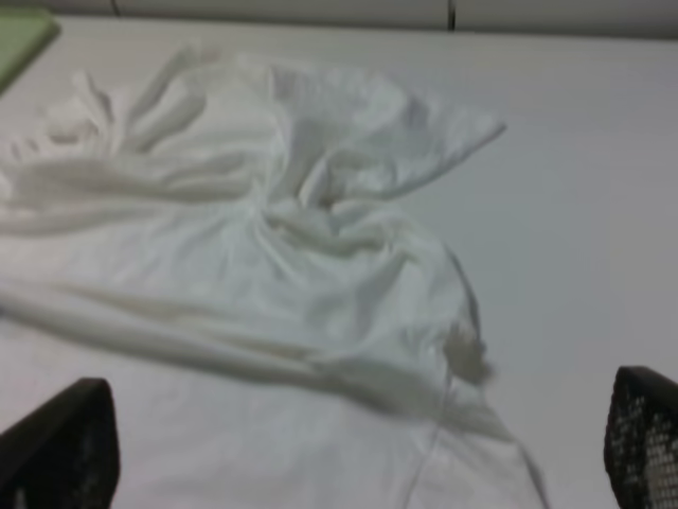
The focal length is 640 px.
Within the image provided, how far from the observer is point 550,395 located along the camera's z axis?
14.33 inches

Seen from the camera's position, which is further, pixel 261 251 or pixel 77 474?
pixel 261 251

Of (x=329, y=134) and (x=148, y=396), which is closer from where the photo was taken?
(x=148, y=396)

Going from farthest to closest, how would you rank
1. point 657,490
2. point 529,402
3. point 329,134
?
point 329,134 → point 529,402 → point 657,490

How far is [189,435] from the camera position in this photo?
1.291 feet

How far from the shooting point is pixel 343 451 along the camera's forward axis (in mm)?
358

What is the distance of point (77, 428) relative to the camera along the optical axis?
0.103 metres

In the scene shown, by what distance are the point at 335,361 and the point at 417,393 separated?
53 millimetres

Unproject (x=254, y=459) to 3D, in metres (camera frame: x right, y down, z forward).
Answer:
(-0.048, 0.118, 0.376)

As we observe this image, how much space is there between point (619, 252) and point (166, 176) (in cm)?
34.1

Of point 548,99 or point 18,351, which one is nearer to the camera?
point 18,351

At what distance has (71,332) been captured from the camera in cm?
44.4

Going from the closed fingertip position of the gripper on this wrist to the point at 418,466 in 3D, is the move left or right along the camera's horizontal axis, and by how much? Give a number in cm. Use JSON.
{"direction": "right", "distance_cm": 4.0}

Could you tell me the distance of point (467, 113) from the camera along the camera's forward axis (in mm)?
564

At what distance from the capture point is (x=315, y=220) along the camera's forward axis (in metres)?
0.481

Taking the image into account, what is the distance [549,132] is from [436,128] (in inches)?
3.63

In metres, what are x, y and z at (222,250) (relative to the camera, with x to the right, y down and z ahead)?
(-0.084, -0.006, 0.473)

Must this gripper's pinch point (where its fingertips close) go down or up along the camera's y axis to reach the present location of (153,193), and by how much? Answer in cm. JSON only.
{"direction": "up", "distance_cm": 8.2}

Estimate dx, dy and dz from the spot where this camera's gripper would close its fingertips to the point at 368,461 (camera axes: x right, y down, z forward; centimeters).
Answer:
(1.3, 8.1, 23.2)

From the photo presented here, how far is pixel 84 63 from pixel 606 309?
1.924 ft

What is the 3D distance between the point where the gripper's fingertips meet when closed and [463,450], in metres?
0.248

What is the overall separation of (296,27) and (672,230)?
0.448 m

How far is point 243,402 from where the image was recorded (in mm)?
402

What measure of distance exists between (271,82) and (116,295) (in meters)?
0.277

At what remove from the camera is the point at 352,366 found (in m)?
0.374

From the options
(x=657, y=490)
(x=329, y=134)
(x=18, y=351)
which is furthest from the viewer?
(x=329, y=134)

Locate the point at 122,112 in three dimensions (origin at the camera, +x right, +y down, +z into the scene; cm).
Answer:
(-19.4, -13.2, 58.3)
